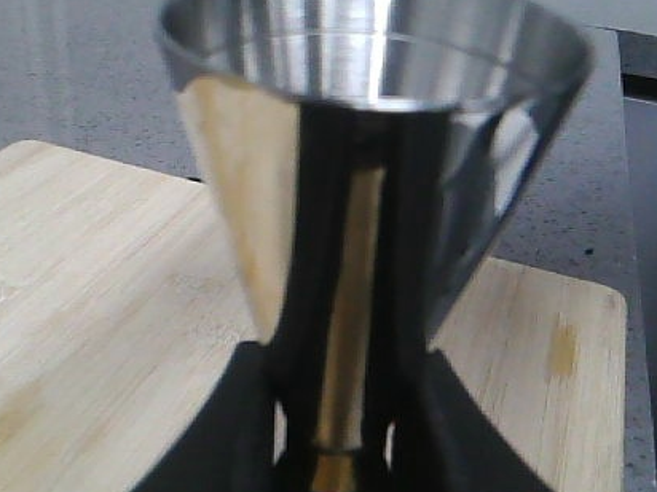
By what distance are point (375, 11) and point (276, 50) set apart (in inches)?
0.65

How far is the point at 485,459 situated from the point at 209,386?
0.577 feet

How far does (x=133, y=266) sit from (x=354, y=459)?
21.3 centimetres

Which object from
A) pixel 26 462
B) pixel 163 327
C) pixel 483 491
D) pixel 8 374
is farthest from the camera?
pixel 163 327

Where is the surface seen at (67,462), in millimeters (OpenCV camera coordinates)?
(-70, 58, 219)

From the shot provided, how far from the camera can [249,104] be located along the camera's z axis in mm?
72

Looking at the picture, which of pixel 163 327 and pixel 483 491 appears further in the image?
pixel 163 327

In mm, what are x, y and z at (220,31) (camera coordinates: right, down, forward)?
(-14, -29, 104)

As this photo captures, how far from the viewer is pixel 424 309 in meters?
0.087

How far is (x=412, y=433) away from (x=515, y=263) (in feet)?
0.802

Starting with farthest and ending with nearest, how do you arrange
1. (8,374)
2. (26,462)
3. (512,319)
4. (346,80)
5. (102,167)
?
1. (102,167)
2. (512,319)
3. (8,374)
4. (26,462)
5. (346,80)

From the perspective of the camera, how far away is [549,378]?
267 millimetres

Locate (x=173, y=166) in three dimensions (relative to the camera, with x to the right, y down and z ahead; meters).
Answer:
(-0.080, -0.041, 0.405)

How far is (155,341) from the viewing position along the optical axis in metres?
0.262

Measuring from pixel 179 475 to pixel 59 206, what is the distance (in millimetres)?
272

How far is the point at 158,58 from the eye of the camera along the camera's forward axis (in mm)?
538

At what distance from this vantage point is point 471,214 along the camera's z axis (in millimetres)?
80

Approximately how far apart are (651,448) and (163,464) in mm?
232

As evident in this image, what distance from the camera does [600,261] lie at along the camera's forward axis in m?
0.366

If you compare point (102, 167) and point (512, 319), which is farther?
point (102, 167)

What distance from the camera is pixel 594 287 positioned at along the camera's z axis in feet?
1.041

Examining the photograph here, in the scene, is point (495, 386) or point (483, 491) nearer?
point (483, 491)

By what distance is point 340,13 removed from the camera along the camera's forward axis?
0.114 m
